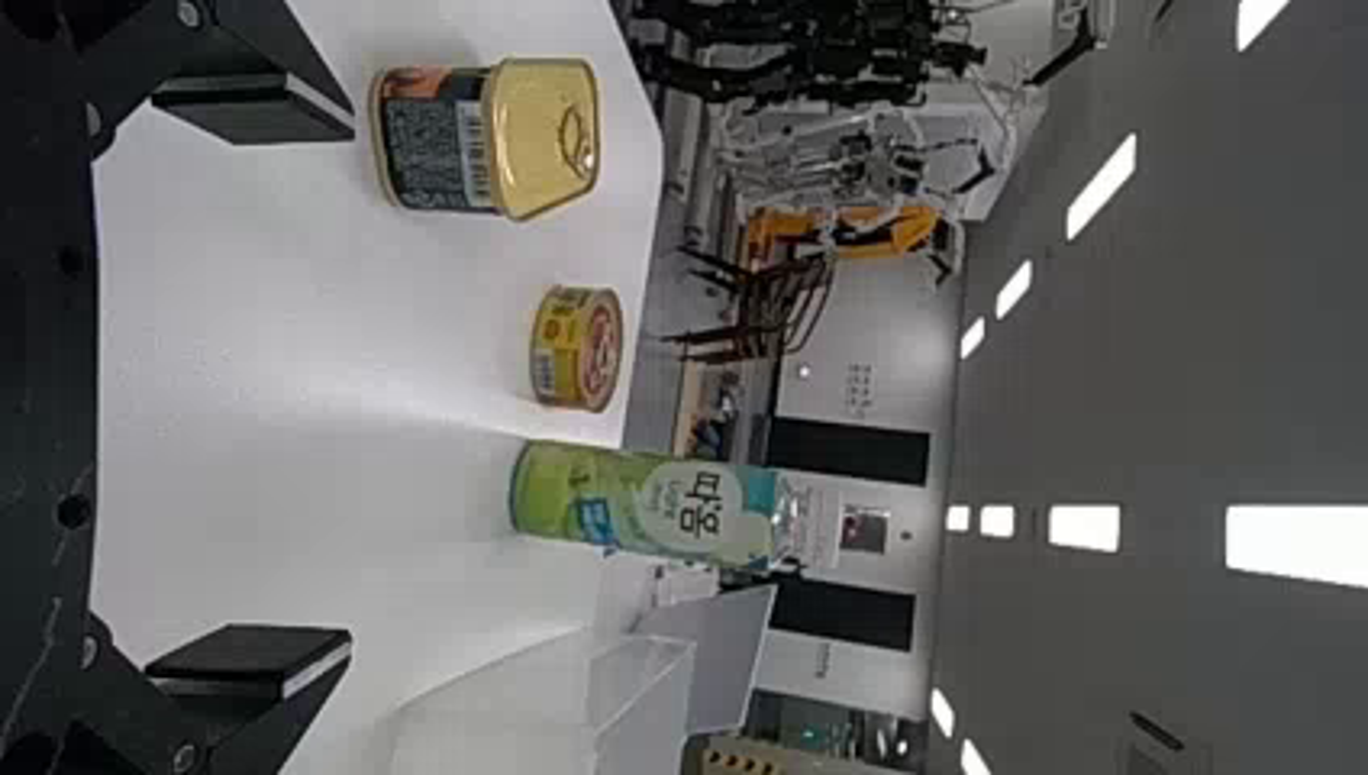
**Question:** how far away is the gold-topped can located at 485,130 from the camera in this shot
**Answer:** roughly 23.7 centimeters

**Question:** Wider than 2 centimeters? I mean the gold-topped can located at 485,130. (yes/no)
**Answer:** yes

